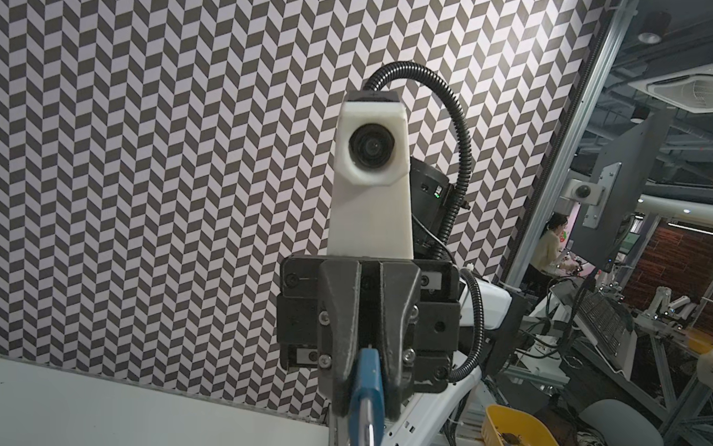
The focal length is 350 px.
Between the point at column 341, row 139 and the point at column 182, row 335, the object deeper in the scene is the point at column 182, row 335.
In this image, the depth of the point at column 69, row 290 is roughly 26.4 inches.
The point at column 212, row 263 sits 27.2 inches from the camera.
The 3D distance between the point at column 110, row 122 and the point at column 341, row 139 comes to 24.8 inches.
